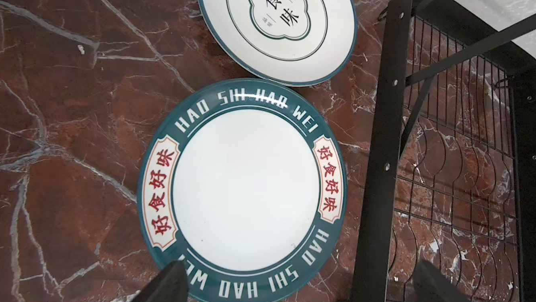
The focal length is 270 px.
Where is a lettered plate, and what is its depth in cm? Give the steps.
Position in the image: (242, 198)
Edges: (165, 120), (321, 266)
Size in pixels = √((321 − 165)² + (266 − 120)²) = 214 px
Real size ≈ 19.7 cm
Distance = focal length × real size / size in pixels = 270 × 19.7 / 214 = 24.9 cm
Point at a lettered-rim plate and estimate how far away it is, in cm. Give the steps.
Position in the image: (221, 287)
Edges: (164, 121), (322, 265)
Size in pixels = √((322 − 164)² + (265 − 121)²) = 214 px
Real size ≈ 19.7 cm
Distance = focal length × real size / size in pixels = 270 × 19.7 / 214 = 24.9 cm
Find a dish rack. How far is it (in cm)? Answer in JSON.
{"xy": [461, 93], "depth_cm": 45.5}
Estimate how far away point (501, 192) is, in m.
0.44
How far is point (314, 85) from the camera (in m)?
0.34
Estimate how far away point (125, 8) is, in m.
0.27
